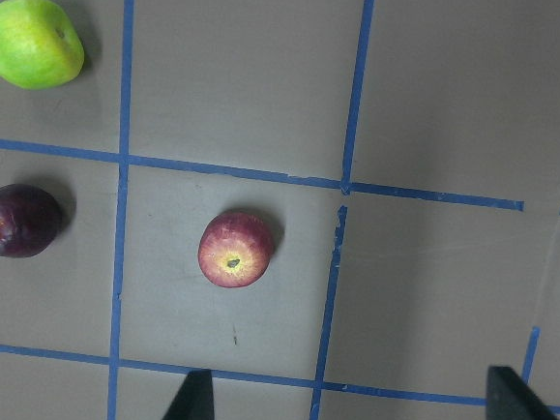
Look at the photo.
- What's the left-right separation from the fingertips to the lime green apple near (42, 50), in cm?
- 25.4 centimeters left
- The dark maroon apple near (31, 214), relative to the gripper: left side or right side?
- left
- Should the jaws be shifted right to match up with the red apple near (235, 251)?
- no
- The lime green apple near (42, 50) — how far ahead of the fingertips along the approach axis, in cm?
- about 25.6 centimeters
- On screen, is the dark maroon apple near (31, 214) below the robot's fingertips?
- no
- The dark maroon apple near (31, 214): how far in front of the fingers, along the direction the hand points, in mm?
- about 281 millimeters
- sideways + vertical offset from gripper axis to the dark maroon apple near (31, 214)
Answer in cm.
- 28.9 centimeters left, then 2.8 centimeters up
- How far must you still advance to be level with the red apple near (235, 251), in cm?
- about 27.5 centimeters
